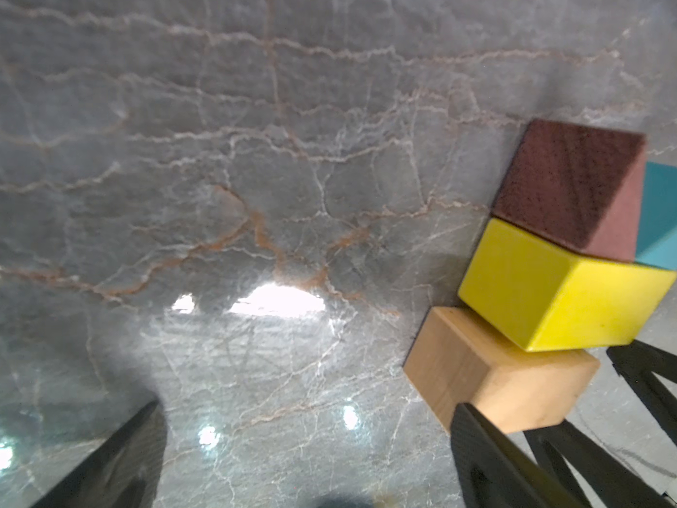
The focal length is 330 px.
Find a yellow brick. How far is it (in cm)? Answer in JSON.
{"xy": [562, 300], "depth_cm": 8.4}
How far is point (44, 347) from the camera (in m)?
0.068
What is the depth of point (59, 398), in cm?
7.3
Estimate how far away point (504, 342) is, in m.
0.097
